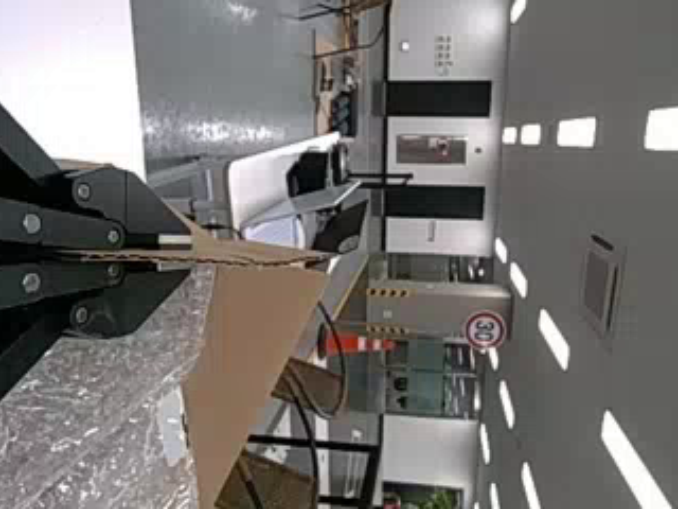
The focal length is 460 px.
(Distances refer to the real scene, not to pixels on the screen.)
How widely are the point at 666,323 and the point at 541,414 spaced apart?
3366 millimetres

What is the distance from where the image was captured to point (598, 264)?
394.5cm

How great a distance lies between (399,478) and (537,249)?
27.122 feet

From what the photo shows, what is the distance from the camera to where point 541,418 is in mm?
5728

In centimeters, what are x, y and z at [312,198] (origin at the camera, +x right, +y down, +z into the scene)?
(-7.1, -15.6, 127.9)

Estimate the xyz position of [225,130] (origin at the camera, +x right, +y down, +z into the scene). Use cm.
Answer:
(-66.4, -73.5, 276.5)

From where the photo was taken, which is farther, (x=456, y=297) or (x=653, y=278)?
(x=456, y=297)

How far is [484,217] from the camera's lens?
10.146m

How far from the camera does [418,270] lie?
10.887m

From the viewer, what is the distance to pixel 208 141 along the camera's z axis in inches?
102.00

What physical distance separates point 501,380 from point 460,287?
6.443 ft

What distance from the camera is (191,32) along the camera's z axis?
95.41 inches

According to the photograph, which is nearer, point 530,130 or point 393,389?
point 530,130

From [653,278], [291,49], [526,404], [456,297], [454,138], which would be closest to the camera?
[653,278]

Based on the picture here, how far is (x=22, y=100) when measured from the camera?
41.6 centimetres

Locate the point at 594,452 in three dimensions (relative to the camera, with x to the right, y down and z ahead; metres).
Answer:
(2.298, 1.789, 3.939)

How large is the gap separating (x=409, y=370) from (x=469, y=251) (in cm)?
370.1

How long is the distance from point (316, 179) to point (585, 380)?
12.862 ft

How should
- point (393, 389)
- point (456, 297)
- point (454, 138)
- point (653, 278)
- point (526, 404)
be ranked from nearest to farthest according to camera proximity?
point (653, 278)
point (526, 404)
point (456, 297)
point (454, 138)
point (393, 389)

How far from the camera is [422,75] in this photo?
9760 mm

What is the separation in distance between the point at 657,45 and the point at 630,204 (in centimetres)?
115.0

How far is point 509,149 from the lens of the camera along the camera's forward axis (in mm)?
8479
